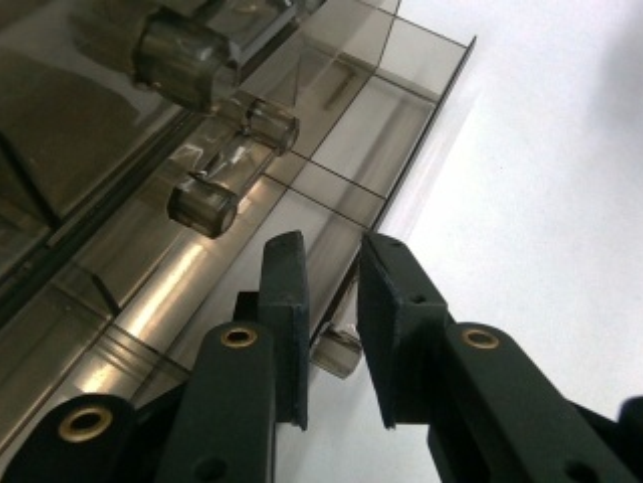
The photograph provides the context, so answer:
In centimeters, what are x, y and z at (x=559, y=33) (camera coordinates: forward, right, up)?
(23.3, 12.3, 10.8)

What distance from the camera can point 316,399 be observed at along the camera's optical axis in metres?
0.12

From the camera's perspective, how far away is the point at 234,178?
0.09m

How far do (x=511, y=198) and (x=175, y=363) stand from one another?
136 mm

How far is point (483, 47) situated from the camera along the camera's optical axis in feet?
0.71

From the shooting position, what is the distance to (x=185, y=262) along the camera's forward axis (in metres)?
0.14

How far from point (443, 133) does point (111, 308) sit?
0.15 meters

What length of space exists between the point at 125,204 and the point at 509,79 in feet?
0.64

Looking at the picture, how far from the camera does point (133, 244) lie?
3.04 inches

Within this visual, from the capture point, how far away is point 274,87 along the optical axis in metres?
0.10

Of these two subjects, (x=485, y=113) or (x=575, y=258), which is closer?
(x=575, y=258)

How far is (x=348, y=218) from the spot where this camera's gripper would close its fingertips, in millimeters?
44

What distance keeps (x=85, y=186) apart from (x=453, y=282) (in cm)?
12.2

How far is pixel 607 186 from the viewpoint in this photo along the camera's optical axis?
0.18m

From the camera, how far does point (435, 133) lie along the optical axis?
182 millimetres

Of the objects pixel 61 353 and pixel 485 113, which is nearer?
pixel 61 353

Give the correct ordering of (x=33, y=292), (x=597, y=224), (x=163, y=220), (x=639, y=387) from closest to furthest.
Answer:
(x=33, y=292) < (x=163, y=220) < (x=639, y=387) < (x=597, y=224)

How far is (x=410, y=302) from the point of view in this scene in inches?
2.76

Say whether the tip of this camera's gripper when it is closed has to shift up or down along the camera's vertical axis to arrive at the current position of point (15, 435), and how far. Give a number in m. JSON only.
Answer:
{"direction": "down", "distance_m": 0.034}

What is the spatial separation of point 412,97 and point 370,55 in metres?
0.03

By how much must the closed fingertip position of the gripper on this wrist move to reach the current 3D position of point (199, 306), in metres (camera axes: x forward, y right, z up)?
(0.016, -0.039, -0.012)

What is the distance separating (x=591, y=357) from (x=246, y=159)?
0.423 ft

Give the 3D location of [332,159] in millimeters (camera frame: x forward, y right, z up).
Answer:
(166, 4, 31)

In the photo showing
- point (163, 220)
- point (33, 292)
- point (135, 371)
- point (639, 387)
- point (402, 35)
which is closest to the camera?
point (33, 292)

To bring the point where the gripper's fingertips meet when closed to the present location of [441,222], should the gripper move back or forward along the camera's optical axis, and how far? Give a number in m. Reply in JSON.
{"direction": "forward", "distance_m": 0.047}

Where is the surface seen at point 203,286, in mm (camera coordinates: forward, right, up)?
(133, -36, -14)

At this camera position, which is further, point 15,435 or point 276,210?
point 276,210
